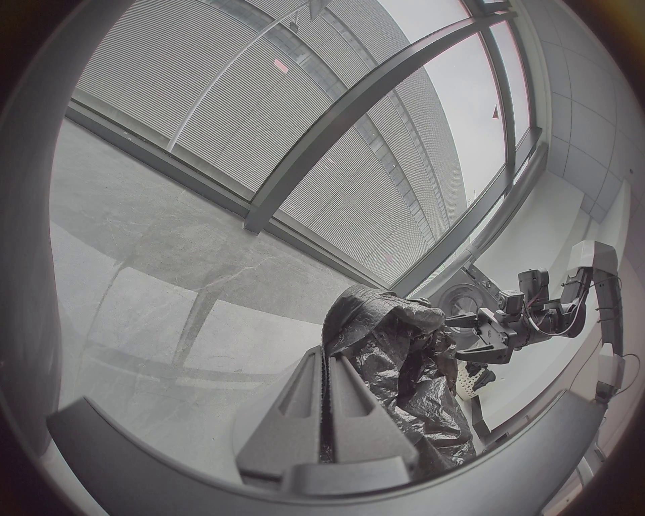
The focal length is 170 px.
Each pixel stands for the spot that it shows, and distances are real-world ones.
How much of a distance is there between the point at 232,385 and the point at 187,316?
0.474 feet

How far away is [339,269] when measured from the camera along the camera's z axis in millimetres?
1105

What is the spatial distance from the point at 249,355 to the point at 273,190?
0.536m

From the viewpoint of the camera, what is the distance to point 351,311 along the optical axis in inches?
3.13

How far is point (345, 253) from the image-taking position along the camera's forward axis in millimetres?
1133

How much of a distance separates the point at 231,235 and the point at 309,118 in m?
0.552

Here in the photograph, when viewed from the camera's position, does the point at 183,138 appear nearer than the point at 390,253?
Yes

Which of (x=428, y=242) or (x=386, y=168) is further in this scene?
(x=428, y=242)

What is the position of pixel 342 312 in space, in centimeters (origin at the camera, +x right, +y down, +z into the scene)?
(1.0, 2.6, 8.1)

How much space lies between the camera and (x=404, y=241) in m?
1.243

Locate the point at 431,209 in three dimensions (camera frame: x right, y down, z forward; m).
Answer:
(0.801, -0.359, 1.108)

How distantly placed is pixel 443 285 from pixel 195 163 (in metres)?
1.974

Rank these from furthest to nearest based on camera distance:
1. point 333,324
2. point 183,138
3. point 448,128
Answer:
1. point 448,128
2. point 183,138
3. point 333,324

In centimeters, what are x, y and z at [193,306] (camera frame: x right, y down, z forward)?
(-24.7, 9.2, 27.8)

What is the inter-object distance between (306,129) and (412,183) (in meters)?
0.685

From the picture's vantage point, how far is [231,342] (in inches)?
11.31

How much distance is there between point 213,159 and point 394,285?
1.655 meters

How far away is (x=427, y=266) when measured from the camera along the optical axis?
55.18 inches

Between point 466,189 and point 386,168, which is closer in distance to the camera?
point 386,168

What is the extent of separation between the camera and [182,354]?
0.203 meters

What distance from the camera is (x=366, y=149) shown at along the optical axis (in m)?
0.717

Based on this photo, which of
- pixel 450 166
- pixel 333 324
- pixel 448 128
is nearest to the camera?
pixel 333 324

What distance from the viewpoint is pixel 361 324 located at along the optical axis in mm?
77
